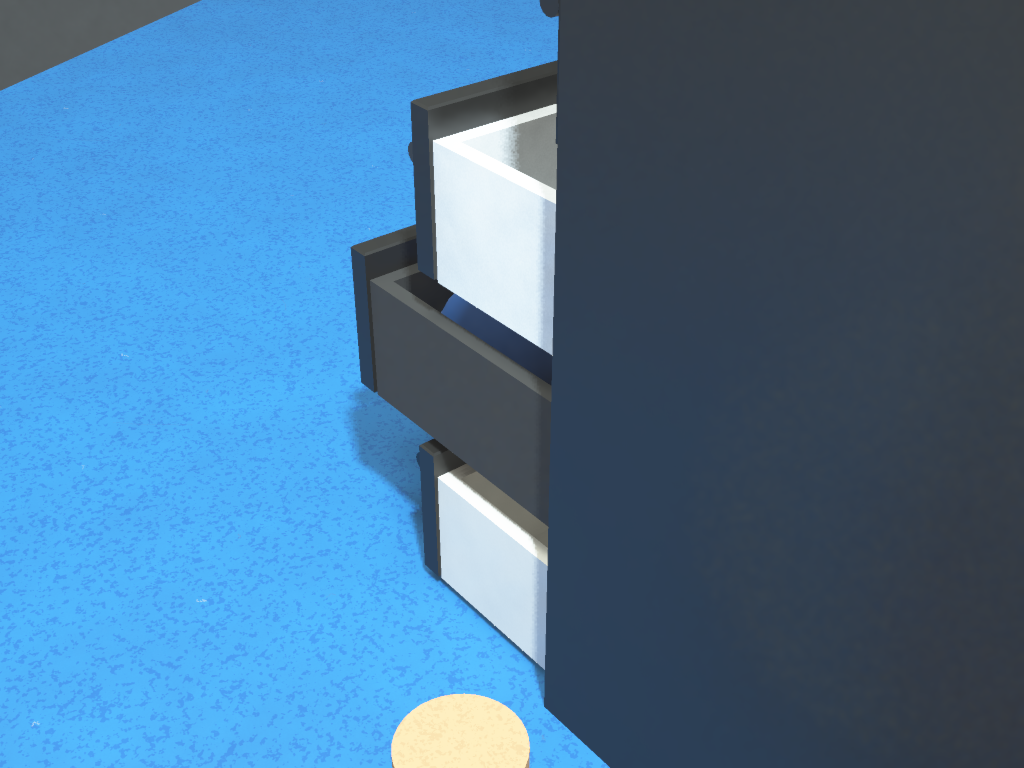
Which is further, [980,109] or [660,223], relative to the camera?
[660,223]

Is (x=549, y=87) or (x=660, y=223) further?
(x=549, y=87)

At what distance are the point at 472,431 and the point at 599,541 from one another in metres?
0.10

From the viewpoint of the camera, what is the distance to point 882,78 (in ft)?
1.03

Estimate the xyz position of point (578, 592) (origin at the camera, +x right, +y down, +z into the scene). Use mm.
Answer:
(28, 87, 518)

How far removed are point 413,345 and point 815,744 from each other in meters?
0.26

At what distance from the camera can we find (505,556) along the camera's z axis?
0.58m

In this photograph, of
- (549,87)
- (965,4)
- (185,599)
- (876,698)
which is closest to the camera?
(965,4)

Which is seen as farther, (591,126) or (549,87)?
(549,87)

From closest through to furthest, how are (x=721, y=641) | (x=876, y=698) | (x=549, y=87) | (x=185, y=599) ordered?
(x=876, y=698), (x=721, y=641), (x=549, y=87), (x=185, y=599)

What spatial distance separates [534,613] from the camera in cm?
57.8

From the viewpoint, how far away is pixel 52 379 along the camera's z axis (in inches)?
31.88

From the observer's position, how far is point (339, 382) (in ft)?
2.65

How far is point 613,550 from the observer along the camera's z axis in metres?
0.49

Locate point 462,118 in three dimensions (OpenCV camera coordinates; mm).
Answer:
(-20, -109, 511)

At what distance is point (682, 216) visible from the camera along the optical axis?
389 millimetres

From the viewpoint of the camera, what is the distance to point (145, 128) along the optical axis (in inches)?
46.02

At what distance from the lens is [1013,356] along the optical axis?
312 mm

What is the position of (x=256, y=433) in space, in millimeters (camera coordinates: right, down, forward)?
(-156, 30, 760)

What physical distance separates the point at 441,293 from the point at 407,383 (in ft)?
0.16

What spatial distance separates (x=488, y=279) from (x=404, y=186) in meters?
0.57

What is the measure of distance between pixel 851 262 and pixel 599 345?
0.404ft

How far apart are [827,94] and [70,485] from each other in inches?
20.97
